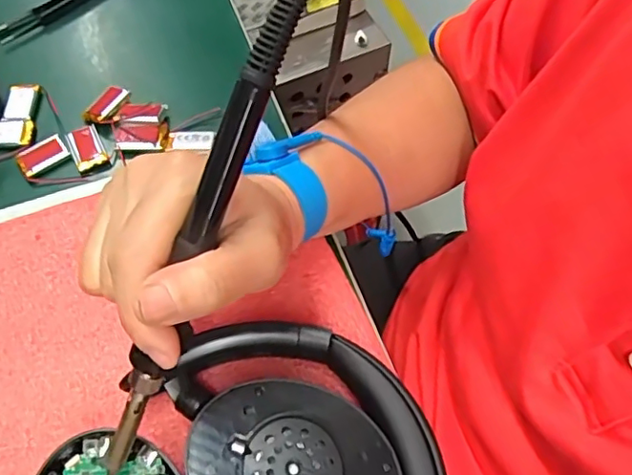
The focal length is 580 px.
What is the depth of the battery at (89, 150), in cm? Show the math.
Edges: (80, 127), (97, 171)
Actual span ≈ 3.0 cm
Apparent span = √((97 - 80)² + (171 - 127)²) = 47 px
Depth = focal length · actual span / apparent span = 580 · 3.0 / 47 = 37.0 cm
